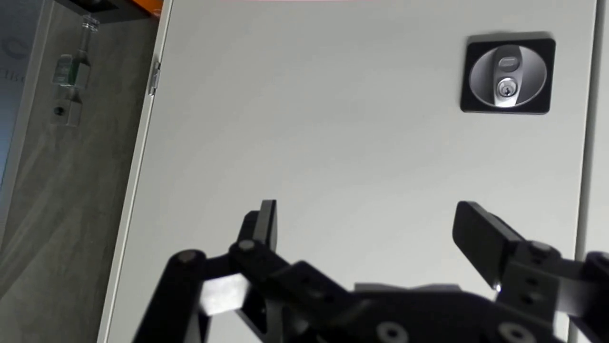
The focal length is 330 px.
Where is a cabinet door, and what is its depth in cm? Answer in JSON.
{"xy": [333, 138], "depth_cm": 44.1}
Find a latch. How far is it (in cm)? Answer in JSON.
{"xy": [508, 67], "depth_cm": 35.9}
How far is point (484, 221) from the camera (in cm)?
13.4
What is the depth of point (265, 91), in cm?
49.3
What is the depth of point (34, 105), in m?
1.249
